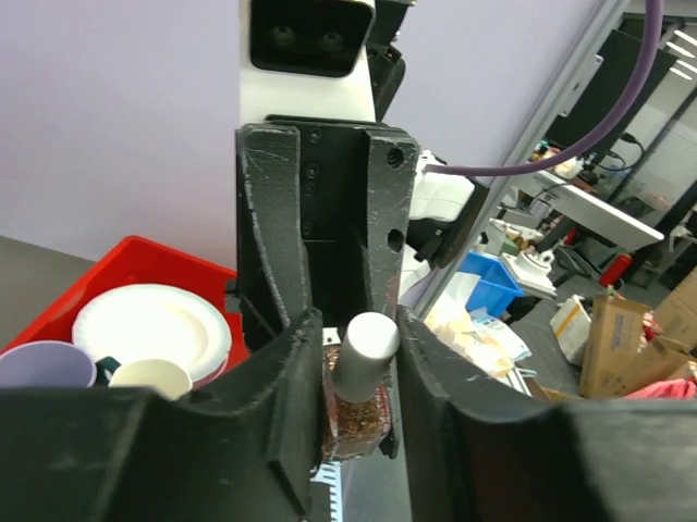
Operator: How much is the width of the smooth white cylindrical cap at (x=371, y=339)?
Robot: 0.5 in
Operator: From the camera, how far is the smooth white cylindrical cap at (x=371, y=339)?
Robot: 4.6 in
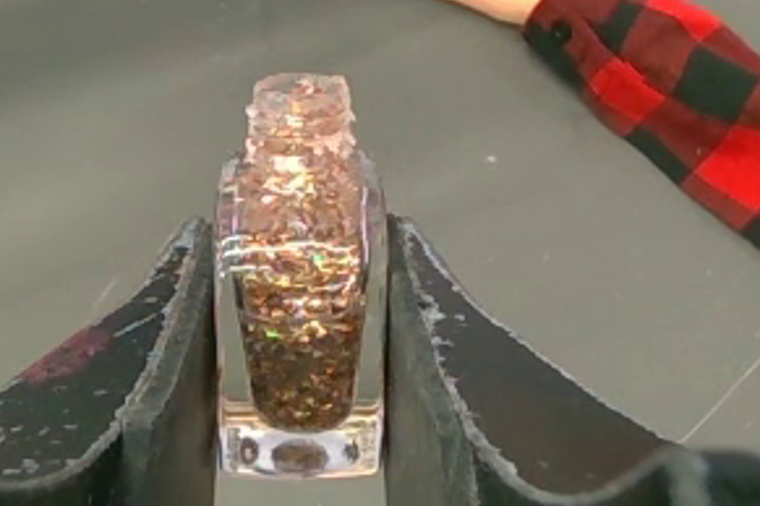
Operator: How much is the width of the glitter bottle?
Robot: 0.8 in
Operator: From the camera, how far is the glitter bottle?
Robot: 4.7 in
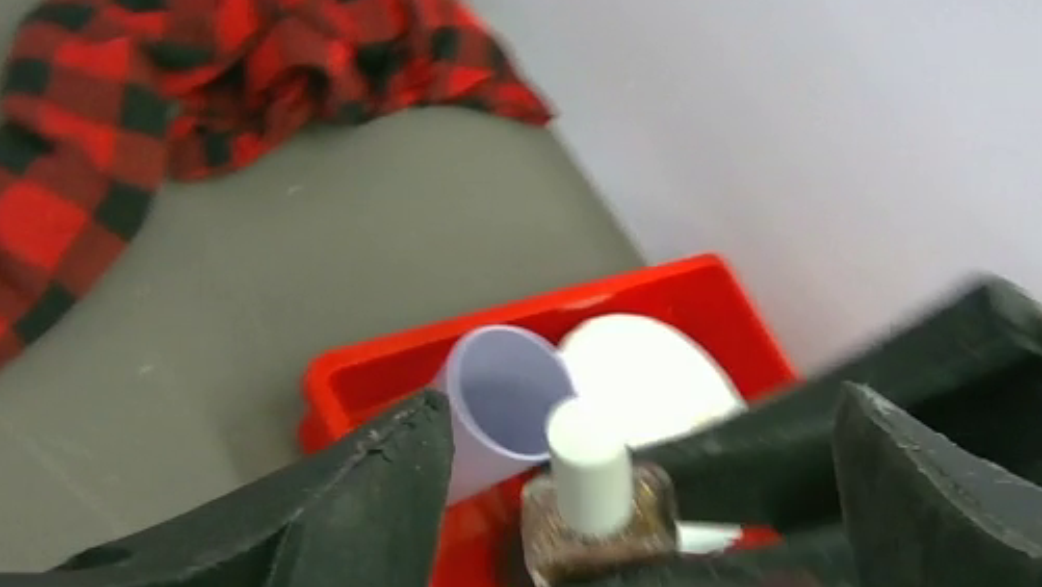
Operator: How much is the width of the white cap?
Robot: 0.6 in
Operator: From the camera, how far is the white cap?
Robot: 6.1 in
